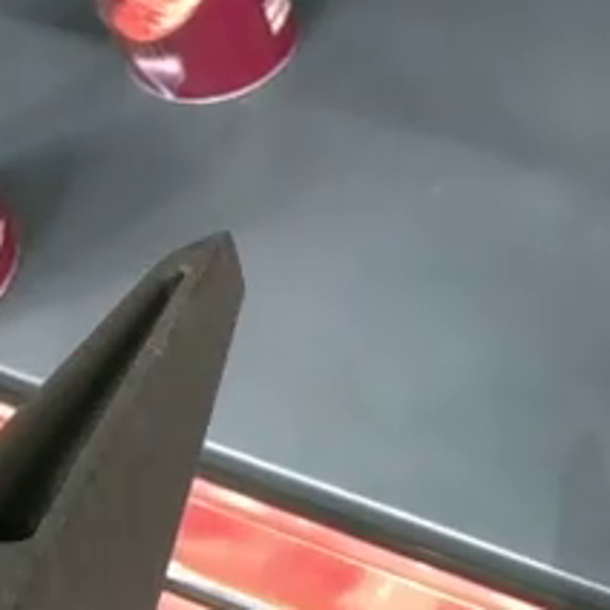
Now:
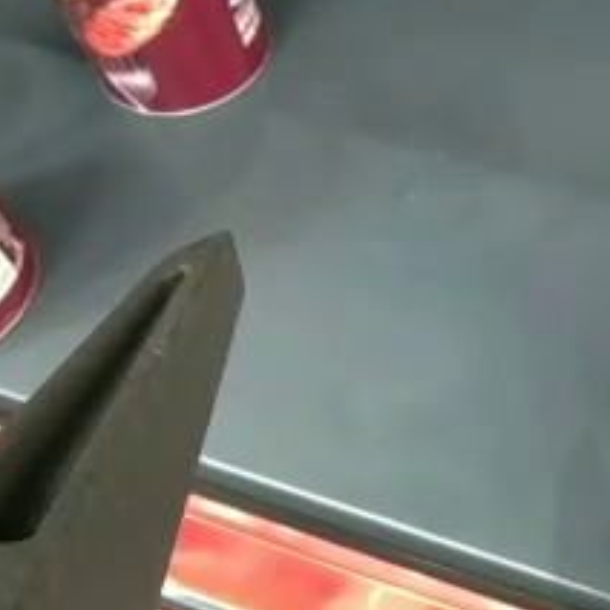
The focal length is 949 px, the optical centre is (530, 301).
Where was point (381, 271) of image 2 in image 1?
[408, 264]
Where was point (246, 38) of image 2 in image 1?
[274, 26]
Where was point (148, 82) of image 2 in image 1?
[176, 68]
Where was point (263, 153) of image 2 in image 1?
[290, 143]
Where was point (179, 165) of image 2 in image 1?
[206, 153]
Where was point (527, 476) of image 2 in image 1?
[553, 475]
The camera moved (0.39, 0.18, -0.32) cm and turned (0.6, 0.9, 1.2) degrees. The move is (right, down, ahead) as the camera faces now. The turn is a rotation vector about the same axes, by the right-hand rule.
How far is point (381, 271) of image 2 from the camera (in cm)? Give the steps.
Same point in image 1: (408, 264)
Lens distortion: small
With the camera's turn undone = (408, 264) rotated by (-0.6, -0.9, -1.2) degrees = (392, 277)
Disparity in x = 392 - 381 = 11 px
Pixels from centre = 392 - 530 = -138 px
Depth = (focal length * move right - pixels from centre * move ahead) / disparity = (949 * 0.39 - (-138) * (-0.32)) / 11 = (370.11 - 44.16) / 11 = 325.95 / 11 = 29.6 cm
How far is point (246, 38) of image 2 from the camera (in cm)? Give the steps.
Same point in image 1: (274, 26)
Lens distortion: small
With the camera's turn undone = (274, 26) rotated by (-0.6, -0.9, -1.2) degrees = (253, 41)
Disparity in x = 253 - 246 = 7 px, too small to triangulate
Estimated depth ≈ 34.1 cm
